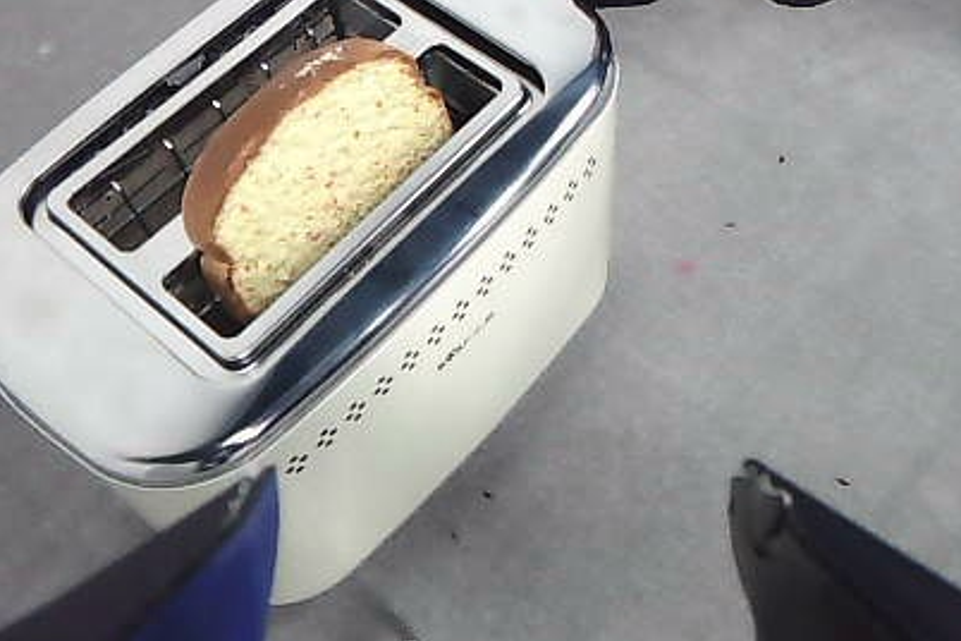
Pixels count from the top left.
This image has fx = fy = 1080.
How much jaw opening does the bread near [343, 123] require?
The estimated width of the bread near [343, 123] is 5.9 centimetres.
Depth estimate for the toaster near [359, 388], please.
Along the camera's viewing axis, the toaster near [359, 388] is 37.6 centimetres out.
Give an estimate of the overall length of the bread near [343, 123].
The real-world length of the bread near [343, 123] comes to approximately 9.9 centimetres.
